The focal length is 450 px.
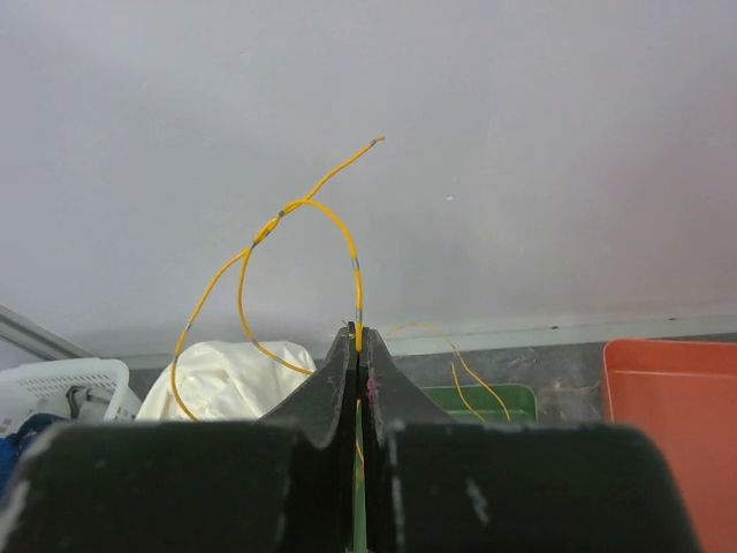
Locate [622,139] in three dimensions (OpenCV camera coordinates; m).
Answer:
(0.167, -0.090, 0.291)

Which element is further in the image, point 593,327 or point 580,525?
point 593,327

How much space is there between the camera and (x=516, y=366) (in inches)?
17.98

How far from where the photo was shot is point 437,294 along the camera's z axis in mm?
459

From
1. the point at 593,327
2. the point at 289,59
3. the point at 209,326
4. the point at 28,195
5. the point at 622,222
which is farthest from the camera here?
the point at 209,326

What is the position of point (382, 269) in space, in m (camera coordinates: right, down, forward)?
(0.016, -0.008, 0.433)

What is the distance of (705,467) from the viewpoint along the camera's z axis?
14.01 inches

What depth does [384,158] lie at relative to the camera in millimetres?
324

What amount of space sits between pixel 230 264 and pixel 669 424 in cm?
42.5

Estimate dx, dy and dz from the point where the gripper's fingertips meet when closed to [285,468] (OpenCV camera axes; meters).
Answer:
(-0.004, -0.007, -0.116)

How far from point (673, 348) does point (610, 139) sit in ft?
0.636

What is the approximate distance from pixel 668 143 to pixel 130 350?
0.682m

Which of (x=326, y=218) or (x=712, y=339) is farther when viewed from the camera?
(x=712, y=339)

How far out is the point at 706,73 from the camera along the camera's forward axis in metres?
0.250

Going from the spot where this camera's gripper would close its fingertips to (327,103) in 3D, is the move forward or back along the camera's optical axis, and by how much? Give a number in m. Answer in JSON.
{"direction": "forward", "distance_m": 0.143}

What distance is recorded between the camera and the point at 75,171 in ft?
1.203

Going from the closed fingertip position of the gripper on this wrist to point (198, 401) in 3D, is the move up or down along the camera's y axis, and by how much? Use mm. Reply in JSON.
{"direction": "down", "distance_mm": 100}

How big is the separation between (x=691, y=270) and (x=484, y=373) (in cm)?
20.7

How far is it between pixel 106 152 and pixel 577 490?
39.9 centimetres

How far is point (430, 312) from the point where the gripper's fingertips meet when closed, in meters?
0.348

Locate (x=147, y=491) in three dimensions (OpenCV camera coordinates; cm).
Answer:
(-1.5, 1.5, 3.1)

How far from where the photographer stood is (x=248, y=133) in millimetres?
318

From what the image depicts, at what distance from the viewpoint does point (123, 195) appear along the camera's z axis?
0.384m

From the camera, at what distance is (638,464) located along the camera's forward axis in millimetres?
32

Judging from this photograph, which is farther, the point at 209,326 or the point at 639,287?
the point at 209,326

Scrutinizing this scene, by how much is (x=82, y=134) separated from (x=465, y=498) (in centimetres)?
39.4

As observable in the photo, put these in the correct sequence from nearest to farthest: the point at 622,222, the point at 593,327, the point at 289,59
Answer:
the point at 289,59 → the point at 622,222 → the point at 593,327
